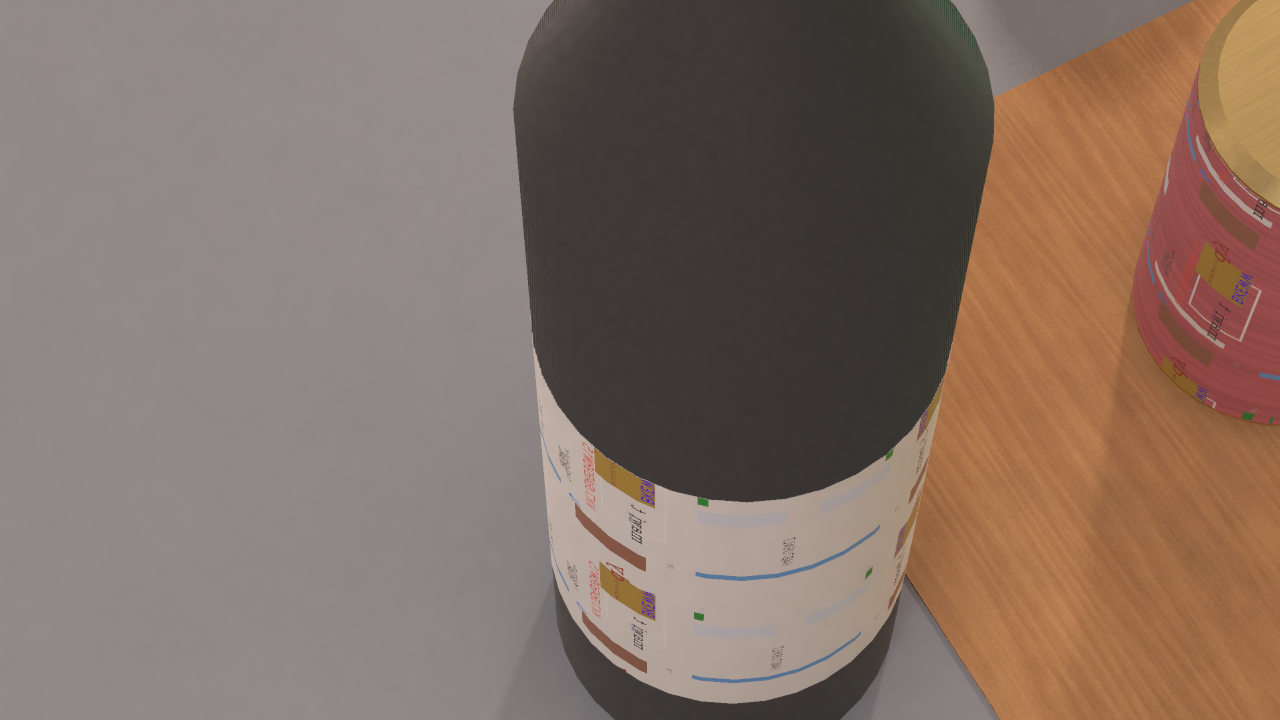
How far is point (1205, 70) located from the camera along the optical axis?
654 mm

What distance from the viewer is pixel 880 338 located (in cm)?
50.2

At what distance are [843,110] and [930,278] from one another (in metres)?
0.048

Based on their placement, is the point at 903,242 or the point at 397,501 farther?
the point at 397,501

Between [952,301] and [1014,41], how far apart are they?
28.0 cm

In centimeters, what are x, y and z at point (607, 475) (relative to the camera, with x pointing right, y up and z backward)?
(-0.7, -2.4, -56.2)

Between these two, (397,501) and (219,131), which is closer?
(397,501)

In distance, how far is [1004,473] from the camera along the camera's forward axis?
0.723 m

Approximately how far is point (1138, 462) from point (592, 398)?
23.6 cm

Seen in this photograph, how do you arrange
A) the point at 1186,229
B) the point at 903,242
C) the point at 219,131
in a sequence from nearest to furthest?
the point at 903,242
the point at 1186,229
the point at 219,131

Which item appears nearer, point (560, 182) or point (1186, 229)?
point (560, 182)

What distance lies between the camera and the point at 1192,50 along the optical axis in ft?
2.574

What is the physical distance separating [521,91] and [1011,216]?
0.945 ft

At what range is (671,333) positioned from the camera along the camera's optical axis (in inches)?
19.36

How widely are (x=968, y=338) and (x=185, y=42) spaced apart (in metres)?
0.240

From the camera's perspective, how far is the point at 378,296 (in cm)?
75.0

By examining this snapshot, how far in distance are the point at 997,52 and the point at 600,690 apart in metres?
0.228

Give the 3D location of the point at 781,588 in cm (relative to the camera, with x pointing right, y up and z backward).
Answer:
(3.1, -4.9, -59.2)

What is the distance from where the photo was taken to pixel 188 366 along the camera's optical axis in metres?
0.740

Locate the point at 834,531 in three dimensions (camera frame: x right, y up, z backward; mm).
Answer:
(41, -36, -574)

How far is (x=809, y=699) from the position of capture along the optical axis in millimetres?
662

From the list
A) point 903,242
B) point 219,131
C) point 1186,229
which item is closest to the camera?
point 903,242

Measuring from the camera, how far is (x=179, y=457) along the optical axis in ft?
2.388
